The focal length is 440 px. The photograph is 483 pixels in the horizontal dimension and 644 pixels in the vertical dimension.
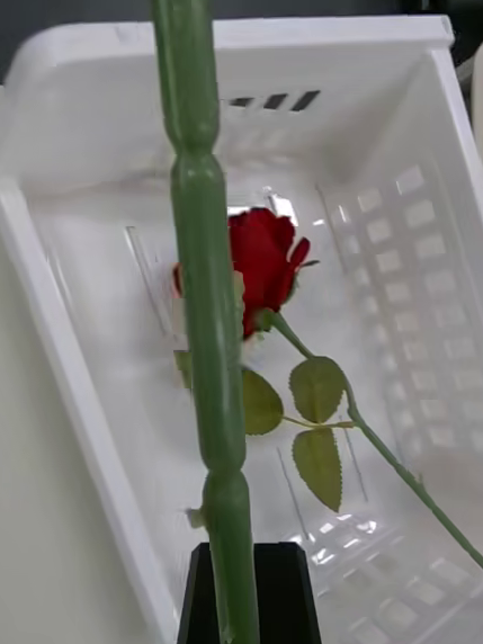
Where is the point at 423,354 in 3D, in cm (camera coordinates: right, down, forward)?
(14.2, 2.5, 34.4)

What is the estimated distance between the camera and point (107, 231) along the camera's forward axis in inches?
11.23

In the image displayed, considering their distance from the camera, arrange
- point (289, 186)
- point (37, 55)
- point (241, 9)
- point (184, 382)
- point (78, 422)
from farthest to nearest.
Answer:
1. point (241, 9)
2. point (289, 186)
3. point (184, 382)
4. point (78, 422)
5. point (37, 55)

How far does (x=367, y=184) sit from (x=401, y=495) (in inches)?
9.90

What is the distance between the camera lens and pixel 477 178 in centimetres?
27.9

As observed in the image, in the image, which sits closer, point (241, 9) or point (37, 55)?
point (37, 55)

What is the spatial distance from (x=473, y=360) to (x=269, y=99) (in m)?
0.222

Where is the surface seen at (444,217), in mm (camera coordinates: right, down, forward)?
(136, -70, 298)

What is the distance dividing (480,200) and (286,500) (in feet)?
0.787

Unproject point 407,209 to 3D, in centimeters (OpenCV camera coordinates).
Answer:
(11.9, -8.0, 32.0)

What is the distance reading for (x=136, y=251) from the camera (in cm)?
29.2

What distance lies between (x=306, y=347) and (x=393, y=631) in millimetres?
193

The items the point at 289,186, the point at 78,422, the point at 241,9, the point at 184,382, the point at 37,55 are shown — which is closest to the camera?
the point at 37,55

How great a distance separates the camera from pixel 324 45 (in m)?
0.232

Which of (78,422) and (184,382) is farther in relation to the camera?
(184,382)

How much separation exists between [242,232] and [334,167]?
151 millimetres

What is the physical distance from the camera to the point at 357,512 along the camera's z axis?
1.121ft

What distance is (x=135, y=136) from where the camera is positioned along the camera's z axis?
0.804 feet

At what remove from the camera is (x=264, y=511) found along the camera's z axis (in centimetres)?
30.9

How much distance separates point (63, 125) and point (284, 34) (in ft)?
0.382

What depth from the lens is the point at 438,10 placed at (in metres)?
1.342

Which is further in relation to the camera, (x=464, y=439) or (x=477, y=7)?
(x=477, y=7)

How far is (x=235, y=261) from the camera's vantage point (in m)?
0.241
